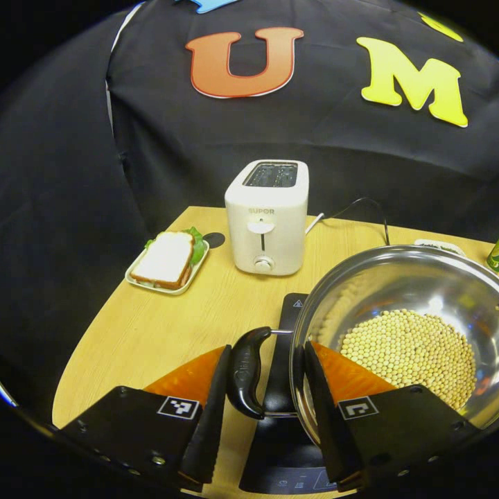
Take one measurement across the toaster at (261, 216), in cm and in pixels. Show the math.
True size ≈ 10.8 cm
Edge pixels: (227, 215), (306, 219)
Size in the image = √((306 - 227)² + (219 - 215)²) = 79 px
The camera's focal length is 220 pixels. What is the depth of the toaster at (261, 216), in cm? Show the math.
Depth = focal length × true size / size in the image = 220 × 10.8 / 79 = 30.1 cm
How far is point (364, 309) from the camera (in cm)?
20.8
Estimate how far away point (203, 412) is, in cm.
6.2
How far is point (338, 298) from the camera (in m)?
0.196
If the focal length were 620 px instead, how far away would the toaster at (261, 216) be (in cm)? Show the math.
Depth = focal length × true size / size in the image = 620 × 10.8 / 79 = 84.8 cm
